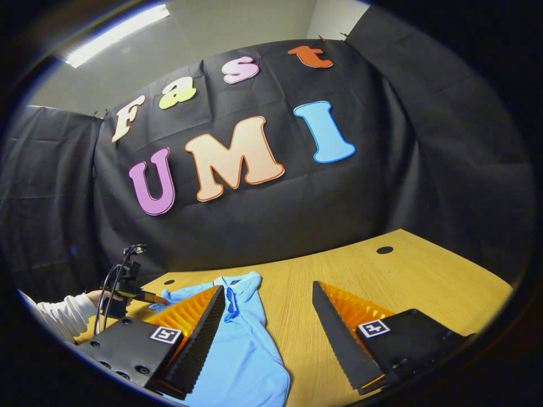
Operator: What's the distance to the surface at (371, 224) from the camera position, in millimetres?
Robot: 613
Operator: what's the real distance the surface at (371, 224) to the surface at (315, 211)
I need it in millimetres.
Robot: 232
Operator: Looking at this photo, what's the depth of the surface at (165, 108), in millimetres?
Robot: 724
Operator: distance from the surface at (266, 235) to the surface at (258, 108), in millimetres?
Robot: 585
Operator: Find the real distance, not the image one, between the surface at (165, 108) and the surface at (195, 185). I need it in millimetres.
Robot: 577
